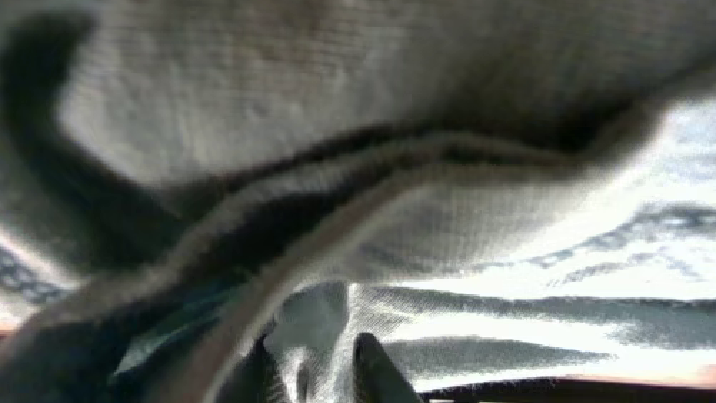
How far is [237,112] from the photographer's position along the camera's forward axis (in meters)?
0.070

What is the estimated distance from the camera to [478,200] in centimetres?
8.4

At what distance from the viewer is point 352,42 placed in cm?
6.3

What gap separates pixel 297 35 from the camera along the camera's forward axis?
2.41 inches

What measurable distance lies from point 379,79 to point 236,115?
0.89 inches

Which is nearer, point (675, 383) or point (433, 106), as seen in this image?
point (433, 106)

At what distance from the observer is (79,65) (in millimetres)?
64

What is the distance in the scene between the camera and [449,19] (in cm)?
6.2

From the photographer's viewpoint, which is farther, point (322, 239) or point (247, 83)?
point (322, 239)

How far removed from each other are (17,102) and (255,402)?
0.207ft

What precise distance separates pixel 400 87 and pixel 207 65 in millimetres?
29

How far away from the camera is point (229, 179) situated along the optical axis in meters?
0.083

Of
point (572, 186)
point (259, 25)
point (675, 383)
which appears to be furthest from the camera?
point (675, 383)

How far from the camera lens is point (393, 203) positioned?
83 mm

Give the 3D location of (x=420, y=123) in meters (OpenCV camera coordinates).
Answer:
(0.010, -0.013, 0.079)

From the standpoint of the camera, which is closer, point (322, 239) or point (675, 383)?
point (322, 239)

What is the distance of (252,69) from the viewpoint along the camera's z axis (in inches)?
2.53

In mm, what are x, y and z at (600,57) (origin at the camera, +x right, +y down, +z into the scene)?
(35, -21, 69)

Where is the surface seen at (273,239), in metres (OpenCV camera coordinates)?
(-0.017, 0.008, 0.093)

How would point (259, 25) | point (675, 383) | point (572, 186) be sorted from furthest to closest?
point (675, 383), point (572, 186), point (259, 25)

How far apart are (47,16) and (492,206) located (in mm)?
75

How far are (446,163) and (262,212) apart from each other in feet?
0.114

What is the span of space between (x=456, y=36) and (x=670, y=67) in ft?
0.108
